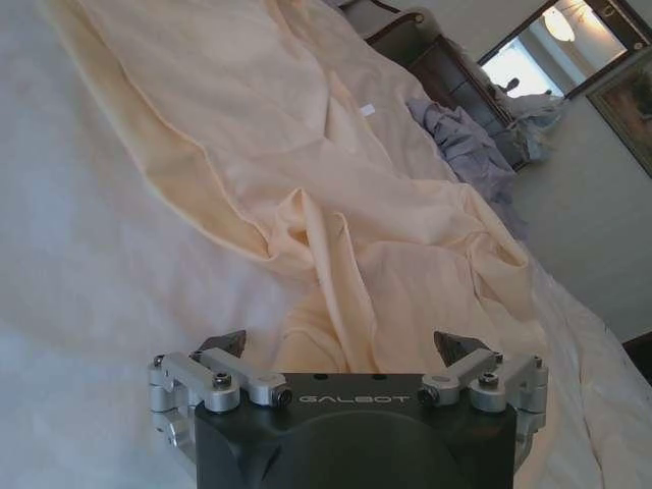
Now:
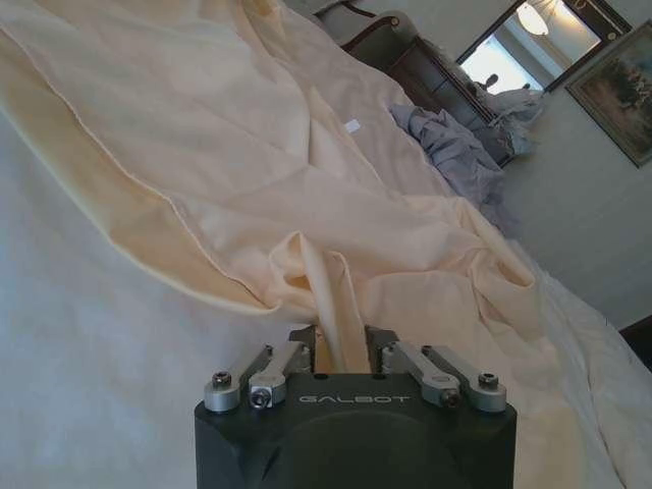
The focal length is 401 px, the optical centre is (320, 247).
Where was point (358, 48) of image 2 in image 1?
[380, 42]
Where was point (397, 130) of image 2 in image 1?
[412, 123]
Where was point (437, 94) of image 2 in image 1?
[456, 94]
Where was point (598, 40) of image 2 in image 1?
[624, 49]
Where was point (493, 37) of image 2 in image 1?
[517, 40]
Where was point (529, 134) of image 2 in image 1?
[545, 140]
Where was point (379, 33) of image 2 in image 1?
[402, 29]
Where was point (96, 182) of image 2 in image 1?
[139, 126]
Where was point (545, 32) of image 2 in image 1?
[571, 38]
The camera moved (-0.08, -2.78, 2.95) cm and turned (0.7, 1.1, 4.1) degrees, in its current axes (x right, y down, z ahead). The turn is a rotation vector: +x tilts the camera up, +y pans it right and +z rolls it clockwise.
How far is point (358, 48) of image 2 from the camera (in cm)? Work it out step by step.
Same point in image 1: (380, 42)
Lens distortion: small
With the camera's turn undone = (380, 42) rotated by (-0.7, -1.1, -4.1) degrees = (357, 45)
Parallax in y = 45 - 48 = -3 px, too small to triangulate
Depth by eye ≈ 294.0 cm
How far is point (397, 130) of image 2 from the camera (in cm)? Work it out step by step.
Same point in image 1: (412, 123)
Lens distortion: small
With the camera's turn undone = (412, 123) rotated by (-0.7, -1.1, -4.1) degrees = (395, 123)
Parallax in y = 123 - 130 = -7 px, too small to triangulate
Depth by eye ≈ 95.0 cm
